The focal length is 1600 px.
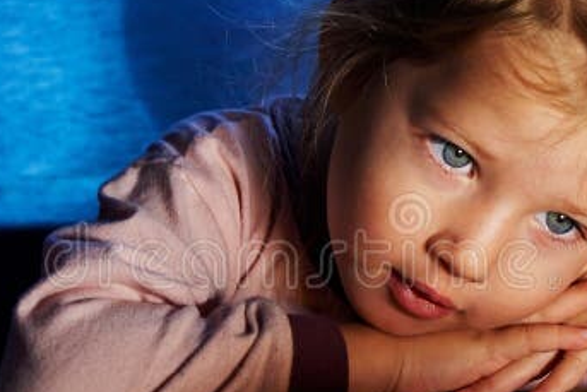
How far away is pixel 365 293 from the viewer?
1231 mm

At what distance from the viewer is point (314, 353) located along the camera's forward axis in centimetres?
113

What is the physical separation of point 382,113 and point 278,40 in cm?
24

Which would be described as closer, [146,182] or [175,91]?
[146,182]

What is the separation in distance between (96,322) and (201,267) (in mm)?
175

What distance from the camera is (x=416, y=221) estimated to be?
1168mm

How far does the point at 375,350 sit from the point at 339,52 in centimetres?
25

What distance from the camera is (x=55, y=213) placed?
1811 mm

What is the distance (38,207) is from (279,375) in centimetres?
82

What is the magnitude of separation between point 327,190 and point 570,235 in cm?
20

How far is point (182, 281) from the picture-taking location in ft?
4.07

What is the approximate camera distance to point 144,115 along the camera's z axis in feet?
6.47

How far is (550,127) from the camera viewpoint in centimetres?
113

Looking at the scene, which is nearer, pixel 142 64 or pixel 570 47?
pixel 570 47

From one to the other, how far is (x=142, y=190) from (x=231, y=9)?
66 cm

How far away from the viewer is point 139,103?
1971 millimetres

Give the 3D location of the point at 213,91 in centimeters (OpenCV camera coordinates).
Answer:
(-10, -13, 196)

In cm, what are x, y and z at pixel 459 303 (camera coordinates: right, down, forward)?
(12, 8, 120)

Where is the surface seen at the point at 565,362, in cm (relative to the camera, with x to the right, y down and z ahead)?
(21, 13, 122)

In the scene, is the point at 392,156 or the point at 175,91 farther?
the point at 175,91

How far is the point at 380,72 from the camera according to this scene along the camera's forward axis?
1.25 metres
